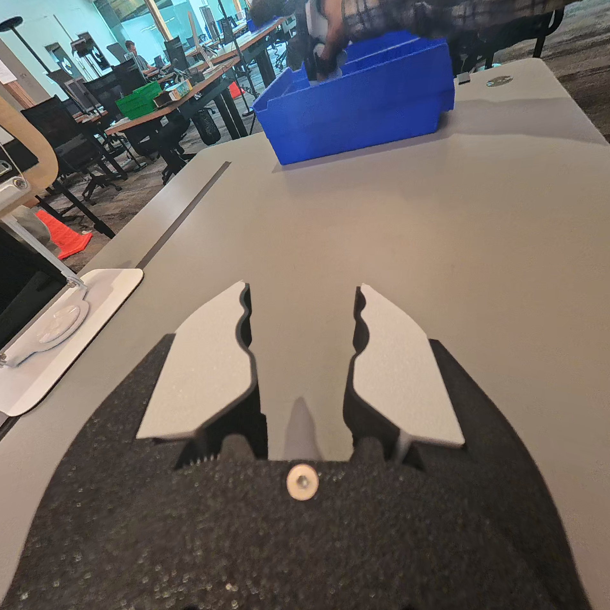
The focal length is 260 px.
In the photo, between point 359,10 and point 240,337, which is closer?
point 240,337

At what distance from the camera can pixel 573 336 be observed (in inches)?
6.68

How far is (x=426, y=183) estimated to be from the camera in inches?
12.56

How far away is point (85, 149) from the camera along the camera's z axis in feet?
10.722

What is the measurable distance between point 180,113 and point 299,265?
2.327 meters

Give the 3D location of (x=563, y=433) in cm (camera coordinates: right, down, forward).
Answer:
(14.3, 7.1, 14.3)

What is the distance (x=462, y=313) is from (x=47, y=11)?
810.7cm

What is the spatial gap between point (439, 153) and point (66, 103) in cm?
571.0

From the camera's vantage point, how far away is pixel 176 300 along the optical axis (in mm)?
332

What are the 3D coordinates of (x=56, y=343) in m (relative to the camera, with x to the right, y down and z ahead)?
(-0.329, 0.050, 0.342)

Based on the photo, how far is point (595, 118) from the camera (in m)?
1.417

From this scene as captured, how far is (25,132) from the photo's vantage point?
30.8 centimetres

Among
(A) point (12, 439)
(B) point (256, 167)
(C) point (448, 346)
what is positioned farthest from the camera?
(B) point (256, 167)

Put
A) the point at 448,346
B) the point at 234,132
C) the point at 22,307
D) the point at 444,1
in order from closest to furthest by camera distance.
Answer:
the point at 448,346 → the point at 444,1 → the point at 22,307 → the point at 234,132

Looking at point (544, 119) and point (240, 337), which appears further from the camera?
point (544, 119)

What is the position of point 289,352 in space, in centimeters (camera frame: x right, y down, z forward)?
(-1.4, 4.2, 23.1)

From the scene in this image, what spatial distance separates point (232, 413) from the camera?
0.067 metres

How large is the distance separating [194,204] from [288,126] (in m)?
0.230

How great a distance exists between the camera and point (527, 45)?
7.380 ft

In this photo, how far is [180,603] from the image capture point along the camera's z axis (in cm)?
3.6

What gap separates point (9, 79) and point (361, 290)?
771.5 cm

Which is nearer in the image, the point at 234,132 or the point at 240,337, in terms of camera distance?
the point at 240,337

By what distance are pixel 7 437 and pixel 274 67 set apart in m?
5.713
